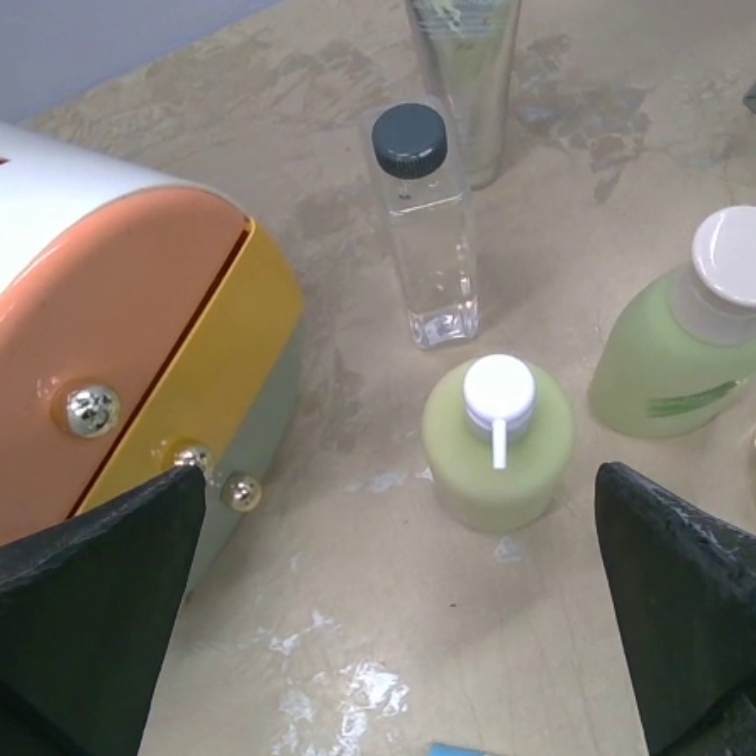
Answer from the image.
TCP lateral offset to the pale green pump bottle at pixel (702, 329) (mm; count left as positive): -131
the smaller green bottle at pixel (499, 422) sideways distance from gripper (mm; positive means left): -35
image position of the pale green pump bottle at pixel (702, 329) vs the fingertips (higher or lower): higher
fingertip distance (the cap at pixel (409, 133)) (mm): 212
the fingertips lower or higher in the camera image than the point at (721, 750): higher
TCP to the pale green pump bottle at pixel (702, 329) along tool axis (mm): 131
